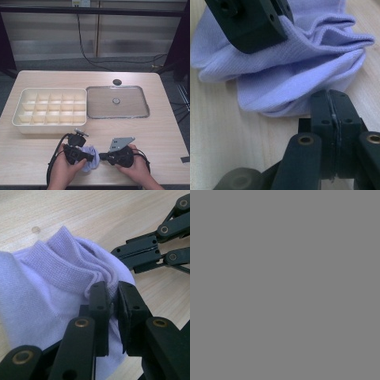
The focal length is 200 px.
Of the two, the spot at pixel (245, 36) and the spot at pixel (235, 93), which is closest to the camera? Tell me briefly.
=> the spot at pixel (245, 36)
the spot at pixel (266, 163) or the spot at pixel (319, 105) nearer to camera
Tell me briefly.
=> I'd say the spot at pixel (319, 105).
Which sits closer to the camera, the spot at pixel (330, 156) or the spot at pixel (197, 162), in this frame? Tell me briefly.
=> It looks like the spot at pixel (330, 156) is nearer.
